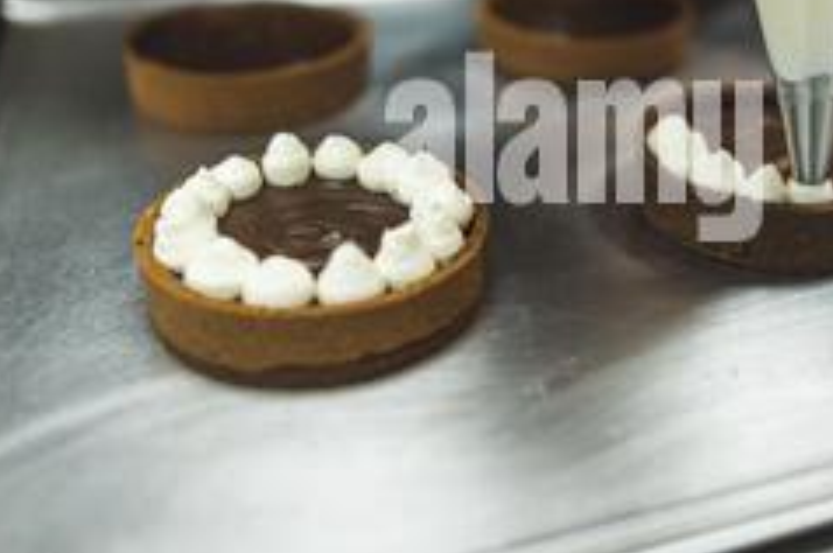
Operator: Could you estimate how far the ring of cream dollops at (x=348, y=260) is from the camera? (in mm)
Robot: 475 millimeters
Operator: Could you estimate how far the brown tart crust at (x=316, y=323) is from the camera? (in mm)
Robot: 463 millimeters
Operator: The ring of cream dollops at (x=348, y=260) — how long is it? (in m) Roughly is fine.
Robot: 0.08 meters
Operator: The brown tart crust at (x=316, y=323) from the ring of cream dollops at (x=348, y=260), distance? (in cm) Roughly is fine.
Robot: 2 centimeters
